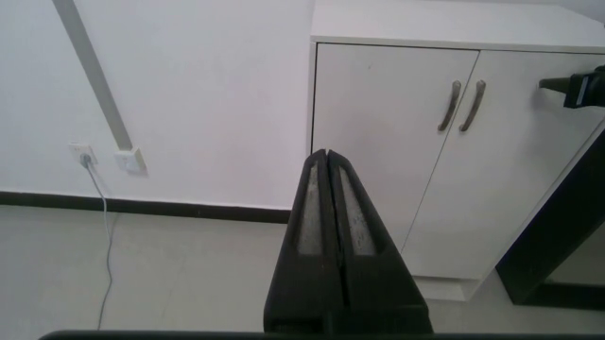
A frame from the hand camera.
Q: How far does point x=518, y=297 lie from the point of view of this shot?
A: From the lens, point x=518, y=297 is about 31.9 inches away.
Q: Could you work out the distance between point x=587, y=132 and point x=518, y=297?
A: From point x=587, y=132 to point x=518, y=297 it is 20.8 inches.
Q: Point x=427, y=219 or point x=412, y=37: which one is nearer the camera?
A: Between point x=412, y=37 and point x=427, y=219, the nearer to the camera turns out to be point x=412, y=37.
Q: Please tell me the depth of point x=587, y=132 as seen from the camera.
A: The depth of point x=587, y=132 is 18.6 inches.
